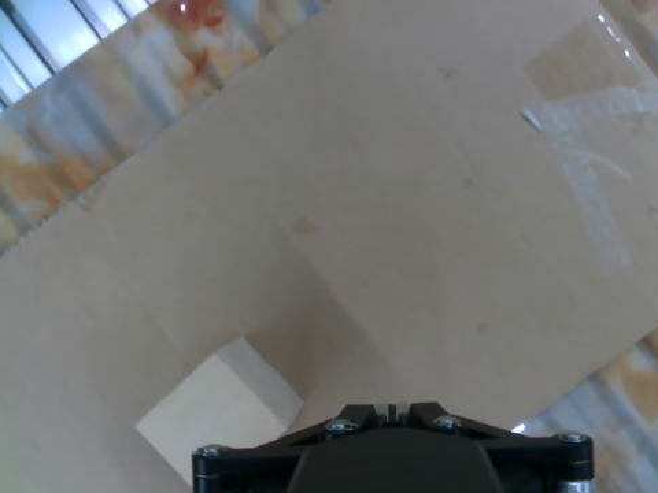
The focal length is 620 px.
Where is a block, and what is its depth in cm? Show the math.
Pixel: (232, 408)
Edges: (170, 465), (274, 370)
Span in pixels = √((274 − 170)² + (465 − 370)²) = 141 px
Actual span ≈ 8.0 cm
Depth = focal length × actual span ÷ span in pixels = 620 × 8.0 ÷ 141 = 35.2 cm
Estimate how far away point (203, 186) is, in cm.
40.5
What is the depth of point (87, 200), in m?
0.407
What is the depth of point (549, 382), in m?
0.402
